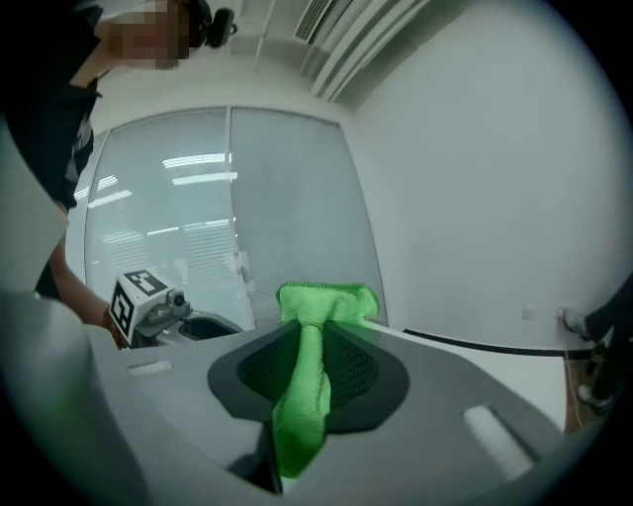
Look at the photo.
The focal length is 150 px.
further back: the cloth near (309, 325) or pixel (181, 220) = pixel (181, 220)
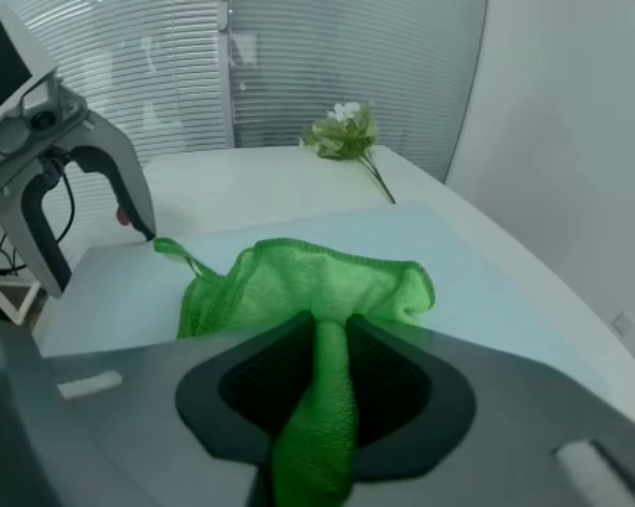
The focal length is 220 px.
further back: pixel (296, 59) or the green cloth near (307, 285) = pixel (296, 59)
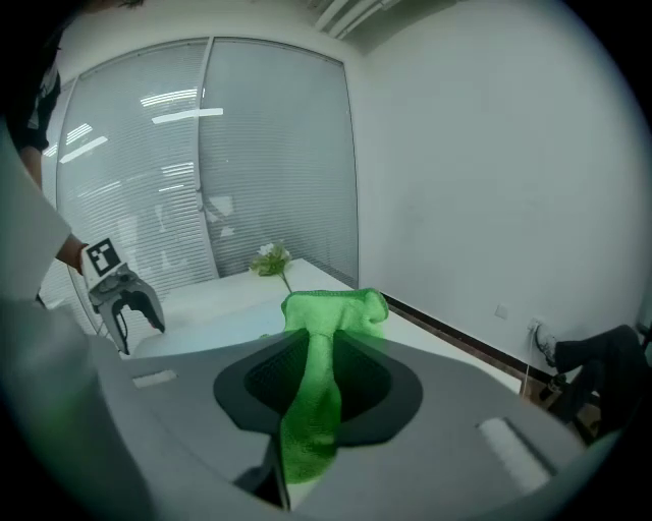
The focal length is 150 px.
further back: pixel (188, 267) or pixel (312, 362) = pixel (188, 267)
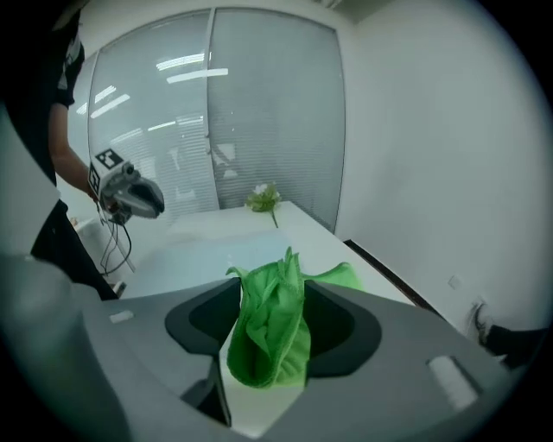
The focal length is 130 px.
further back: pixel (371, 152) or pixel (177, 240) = pixel (371, 152)
